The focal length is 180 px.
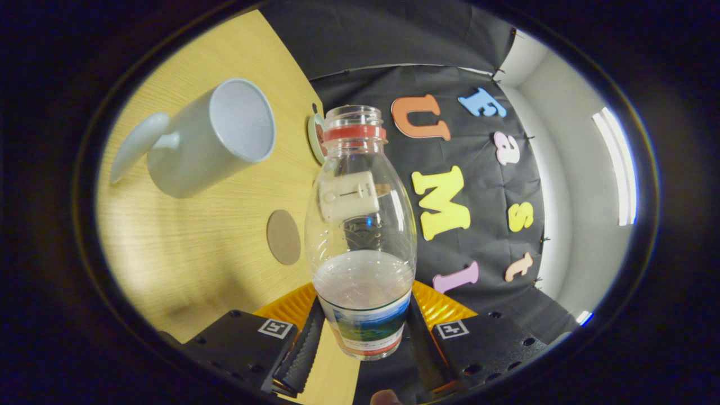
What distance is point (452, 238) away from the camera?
0.855 meters

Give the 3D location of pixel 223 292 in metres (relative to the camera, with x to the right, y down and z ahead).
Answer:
(-0.165, 0.111, 0.143)

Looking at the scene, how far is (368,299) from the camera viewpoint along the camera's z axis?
0.087 meters

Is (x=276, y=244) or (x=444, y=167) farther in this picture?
(x=444, y=167)

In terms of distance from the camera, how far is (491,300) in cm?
85.8

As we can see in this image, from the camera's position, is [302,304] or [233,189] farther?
[233,189]

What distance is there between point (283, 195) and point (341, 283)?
1.072 ft

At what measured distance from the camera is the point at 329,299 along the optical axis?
9.2 centimetres

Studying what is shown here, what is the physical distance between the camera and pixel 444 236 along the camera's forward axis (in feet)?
2.795

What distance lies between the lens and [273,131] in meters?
0.125

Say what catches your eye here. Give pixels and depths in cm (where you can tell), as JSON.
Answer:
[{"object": "clear plastic bottle", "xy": [360, 225]}, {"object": "white wall", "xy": [580, 185]}, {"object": "wooden table", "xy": [191, 242]}, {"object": "round brown coaster", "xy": [283, 236], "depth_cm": 31.9}, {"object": "white mug", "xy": [210, 138]}]

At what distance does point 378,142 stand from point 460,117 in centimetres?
112.4

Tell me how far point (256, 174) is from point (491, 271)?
1228 mm

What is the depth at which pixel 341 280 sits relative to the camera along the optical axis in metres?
0.089

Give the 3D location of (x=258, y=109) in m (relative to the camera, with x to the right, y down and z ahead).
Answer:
(-0.084, -0.090, 0.106)

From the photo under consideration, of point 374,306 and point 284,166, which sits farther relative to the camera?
point 284,166

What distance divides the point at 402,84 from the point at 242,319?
48.65 inches

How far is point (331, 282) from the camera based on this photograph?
0.090m
